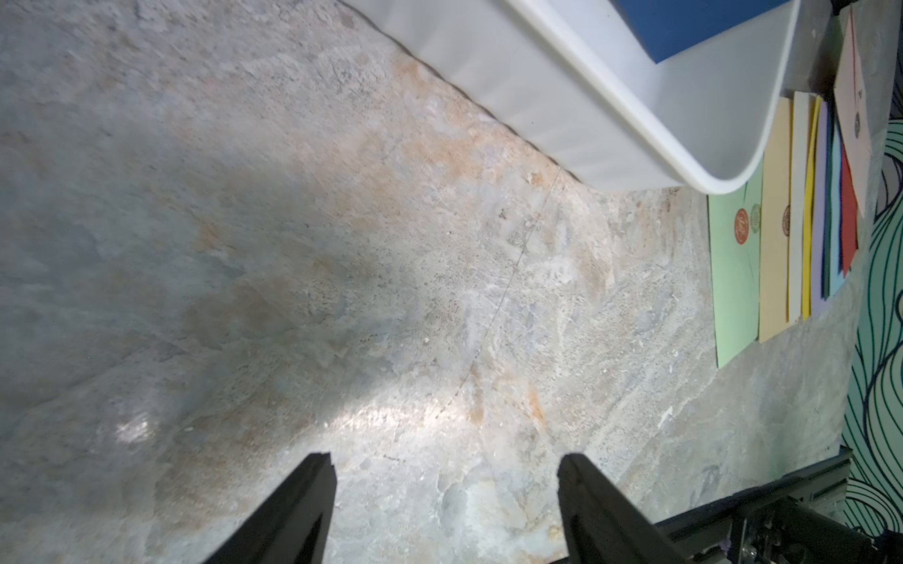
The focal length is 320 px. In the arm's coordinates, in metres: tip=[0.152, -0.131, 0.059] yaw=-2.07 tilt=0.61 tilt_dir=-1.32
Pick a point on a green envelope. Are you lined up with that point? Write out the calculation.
Green envelope: pixel (735, 210)
Going straight down, the gripper lands at: (390, 397)
Error right in the image ≈ 0.308 m
Error up in the image ≈ 0.101 m
Image right, in the arm's axes = (cos(yaw), sin(yaw)) = (cos(-2.07), sin(-2.07)) = (-0.479, -0.878)
Image up, in the arm's axes = (-sin(yaw), cos(yaw)) = (0.878, -0.479)
Move = error right × image right + error up × image up = 0.308 × (-0.479, -0.878) + 0.101 × (0.878, -0.479) = (-0.059, -0.319) m
Target = tip + move = (0.152, -0.131) + (-0.059, -0.319) = (0.093, -0.450) m
Distance to move = √((-0.059)² + (-0.319)²) = 0.324 m
Lined up (within 0.02 m)? 0.324 ≥ 0.02, so no
